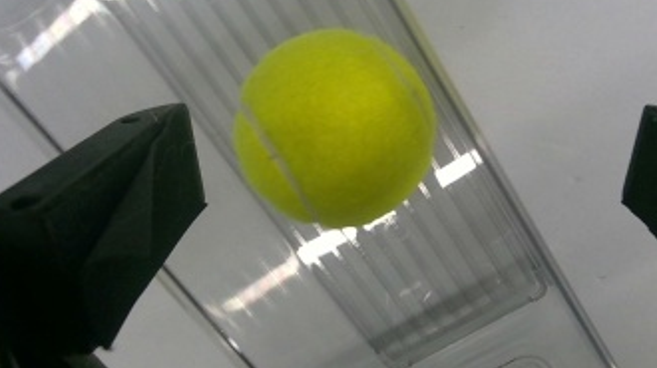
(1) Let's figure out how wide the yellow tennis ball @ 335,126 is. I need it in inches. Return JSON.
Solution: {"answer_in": 2.3}
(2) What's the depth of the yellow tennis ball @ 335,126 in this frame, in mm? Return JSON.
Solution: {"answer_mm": 117}
